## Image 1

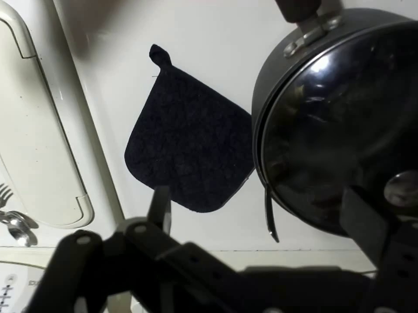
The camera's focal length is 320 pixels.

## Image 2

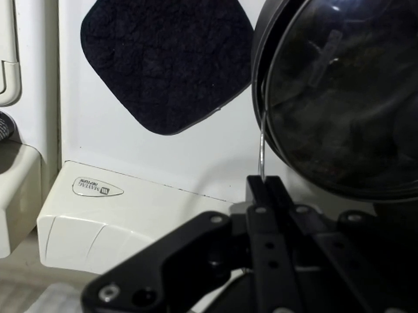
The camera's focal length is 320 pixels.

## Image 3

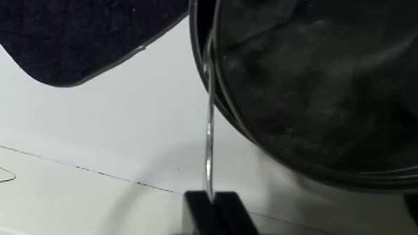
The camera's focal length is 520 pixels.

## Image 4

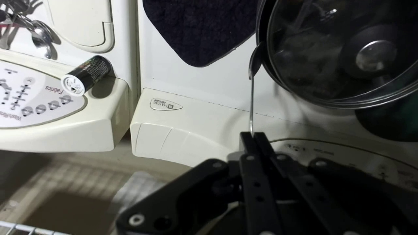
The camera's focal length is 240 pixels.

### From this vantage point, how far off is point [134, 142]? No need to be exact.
around 492 mm

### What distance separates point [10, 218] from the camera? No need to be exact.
around 622 mm

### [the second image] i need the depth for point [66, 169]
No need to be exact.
around 422 mm

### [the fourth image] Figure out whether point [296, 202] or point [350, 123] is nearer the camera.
point [296, 202]

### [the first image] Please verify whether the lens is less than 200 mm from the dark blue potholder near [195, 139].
no

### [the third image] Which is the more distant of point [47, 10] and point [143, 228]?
point [143, 228]

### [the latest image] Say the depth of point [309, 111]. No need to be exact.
around 469 mm

